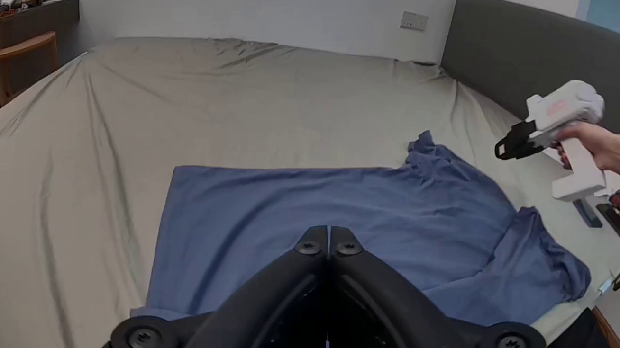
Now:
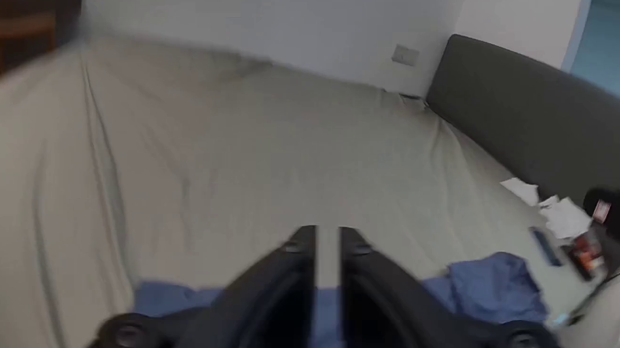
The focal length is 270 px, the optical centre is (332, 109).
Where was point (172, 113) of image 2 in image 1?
[176, 107]
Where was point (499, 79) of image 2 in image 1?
[514, 36]
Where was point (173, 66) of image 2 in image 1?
[177, 62]
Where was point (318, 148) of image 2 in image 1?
[331, 125]
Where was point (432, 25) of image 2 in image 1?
out of view
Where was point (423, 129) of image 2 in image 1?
[441, 95]
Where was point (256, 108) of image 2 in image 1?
[263, 91]
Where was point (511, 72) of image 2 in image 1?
[525, 27]
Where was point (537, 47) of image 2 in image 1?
out of view
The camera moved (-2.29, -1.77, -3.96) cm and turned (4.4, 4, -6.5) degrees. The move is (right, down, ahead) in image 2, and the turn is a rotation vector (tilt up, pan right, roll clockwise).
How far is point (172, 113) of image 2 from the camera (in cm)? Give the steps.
In image 1: (176, 107)
Lens distortion: too large to triangulate
Estimated depth ≈ 66.8 cm
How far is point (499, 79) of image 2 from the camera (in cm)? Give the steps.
In image 1: (514, 36)
Lens distortion: too large to triangulate
Estimated depth ≈ 119.5 cm
